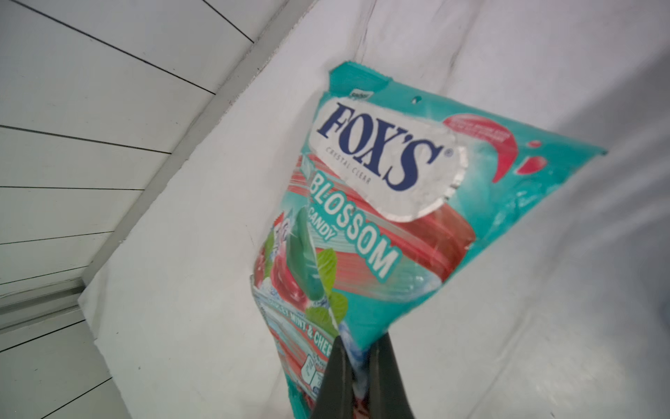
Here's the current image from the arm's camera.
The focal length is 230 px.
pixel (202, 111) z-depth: 199 millimeters
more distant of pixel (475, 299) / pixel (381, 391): Pixel (475, 299)
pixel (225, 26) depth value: 156 millimeters
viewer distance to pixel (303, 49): 160 millimeters
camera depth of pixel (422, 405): 154 millimeters
